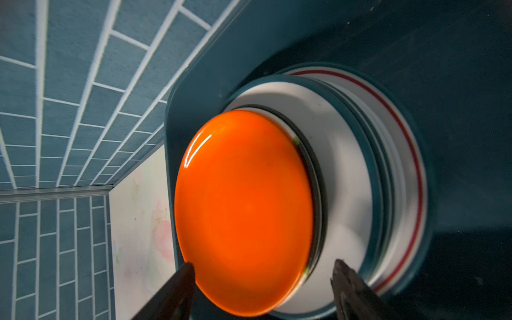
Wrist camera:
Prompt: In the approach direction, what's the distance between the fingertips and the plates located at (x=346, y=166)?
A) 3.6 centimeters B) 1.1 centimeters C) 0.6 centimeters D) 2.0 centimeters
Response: A

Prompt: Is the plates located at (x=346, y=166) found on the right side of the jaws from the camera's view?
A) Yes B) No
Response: A

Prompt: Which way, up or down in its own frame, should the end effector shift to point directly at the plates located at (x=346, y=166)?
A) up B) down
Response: A

